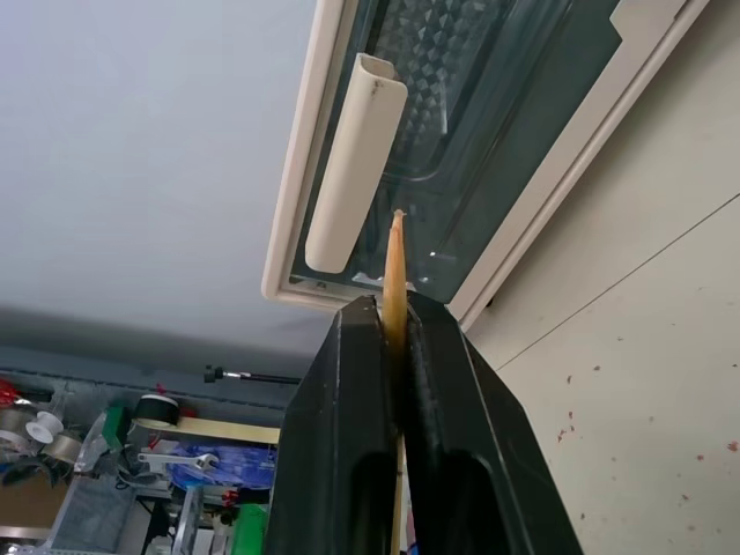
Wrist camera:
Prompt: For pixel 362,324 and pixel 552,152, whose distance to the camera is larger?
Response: pixel 552,152

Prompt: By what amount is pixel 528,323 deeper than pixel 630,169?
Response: 0.080 m

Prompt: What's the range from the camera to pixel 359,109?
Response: 0.223 m

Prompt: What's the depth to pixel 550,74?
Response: 0.260 m

